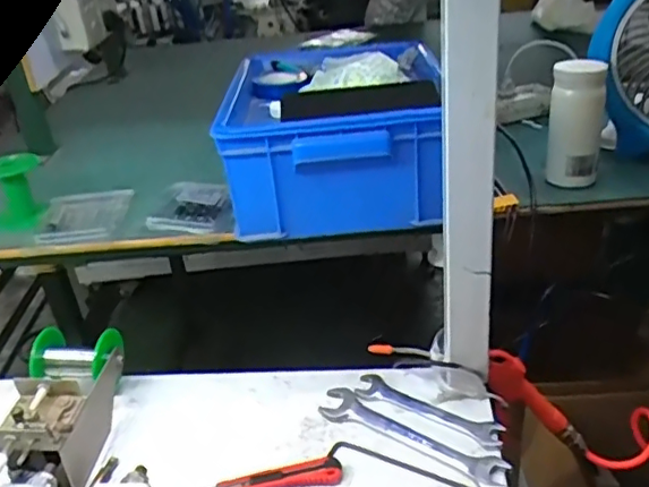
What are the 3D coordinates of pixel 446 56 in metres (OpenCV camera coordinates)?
(0.094, -0.143, 0.490)

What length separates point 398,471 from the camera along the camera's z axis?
0.583 m

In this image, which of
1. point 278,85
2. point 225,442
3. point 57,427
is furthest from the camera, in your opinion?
point 278,85

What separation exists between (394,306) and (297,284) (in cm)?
22.1

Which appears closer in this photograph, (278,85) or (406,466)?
(406,466)

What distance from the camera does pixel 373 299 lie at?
1.195m

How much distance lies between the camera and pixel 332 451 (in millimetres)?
610

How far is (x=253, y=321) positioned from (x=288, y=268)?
6.79 inches

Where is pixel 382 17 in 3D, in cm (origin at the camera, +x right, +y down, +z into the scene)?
(14.2, -55.5, 157.4)

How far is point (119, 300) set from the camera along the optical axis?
1.928 m

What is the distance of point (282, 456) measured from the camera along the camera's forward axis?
0.619 m

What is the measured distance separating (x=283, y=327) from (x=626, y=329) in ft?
2.209

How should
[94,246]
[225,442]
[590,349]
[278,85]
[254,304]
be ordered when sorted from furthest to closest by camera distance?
[254,304] → [590,349] → [278,85] → [94,246] → [225,442]

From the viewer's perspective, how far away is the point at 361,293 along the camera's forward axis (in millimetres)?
1201

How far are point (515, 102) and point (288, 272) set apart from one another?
0.564 m

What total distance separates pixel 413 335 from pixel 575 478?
35.7 centimetres

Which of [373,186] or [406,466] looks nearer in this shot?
[406,466]

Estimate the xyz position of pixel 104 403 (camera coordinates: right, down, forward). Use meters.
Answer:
(-0.223, 0.163, 0.651)

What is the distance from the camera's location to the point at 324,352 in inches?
52.43

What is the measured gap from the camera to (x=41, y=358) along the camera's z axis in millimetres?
673

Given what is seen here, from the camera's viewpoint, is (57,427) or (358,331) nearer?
(57,427)

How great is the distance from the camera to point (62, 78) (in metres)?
1.264

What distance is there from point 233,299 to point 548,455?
2.319 ft
